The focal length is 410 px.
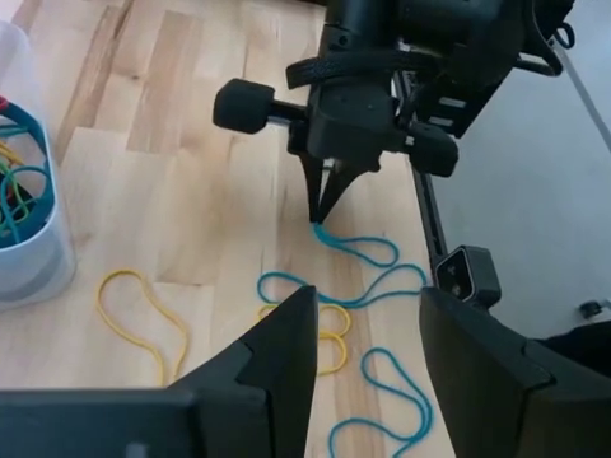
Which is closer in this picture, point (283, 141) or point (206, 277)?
point (206, 277)

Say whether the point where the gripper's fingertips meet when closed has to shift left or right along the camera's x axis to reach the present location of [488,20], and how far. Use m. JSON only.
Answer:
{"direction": "right", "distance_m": 0.090}

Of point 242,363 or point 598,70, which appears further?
point 598,70

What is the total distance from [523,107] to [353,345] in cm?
207.7

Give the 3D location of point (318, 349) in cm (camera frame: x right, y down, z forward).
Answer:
(1.0, 9.0, 30.7)

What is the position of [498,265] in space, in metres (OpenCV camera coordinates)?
(0.685, 0.129, 1.417)

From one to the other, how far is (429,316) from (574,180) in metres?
2.052

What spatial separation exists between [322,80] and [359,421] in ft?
0.785

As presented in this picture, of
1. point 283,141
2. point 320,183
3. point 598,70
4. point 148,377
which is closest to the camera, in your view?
point 148,377

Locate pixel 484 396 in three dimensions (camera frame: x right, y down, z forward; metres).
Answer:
(0.031, 0.029, 0.069)

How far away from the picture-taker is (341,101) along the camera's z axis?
0.902 ft

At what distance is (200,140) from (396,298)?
22.9cm

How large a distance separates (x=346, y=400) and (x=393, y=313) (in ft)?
0.265

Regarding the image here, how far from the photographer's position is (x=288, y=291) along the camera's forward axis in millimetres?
327

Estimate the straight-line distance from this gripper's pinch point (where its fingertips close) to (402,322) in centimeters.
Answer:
23.9

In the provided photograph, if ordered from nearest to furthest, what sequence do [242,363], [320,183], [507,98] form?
[242,363], [320,183], [507,98]

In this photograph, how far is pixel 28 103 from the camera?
1.226 ft

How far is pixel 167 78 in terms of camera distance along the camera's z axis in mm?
425

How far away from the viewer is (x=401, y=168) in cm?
42.5

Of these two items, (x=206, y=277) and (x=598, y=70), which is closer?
(x=206, y=277)

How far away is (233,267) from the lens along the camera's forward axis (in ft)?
1.079

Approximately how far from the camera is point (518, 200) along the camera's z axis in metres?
1.612

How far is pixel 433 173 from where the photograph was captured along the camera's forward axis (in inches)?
13.19

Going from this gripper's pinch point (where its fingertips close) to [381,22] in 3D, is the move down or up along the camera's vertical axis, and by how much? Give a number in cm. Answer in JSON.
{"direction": "up", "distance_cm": 16.0}

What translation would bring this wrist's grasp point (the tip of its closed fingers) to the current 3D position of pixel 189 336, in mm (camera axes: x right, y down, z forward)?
(-99, 55, 186)

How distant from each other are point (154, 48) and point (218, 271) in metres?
0.268

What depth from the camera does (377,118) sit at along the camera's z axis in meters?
0.270
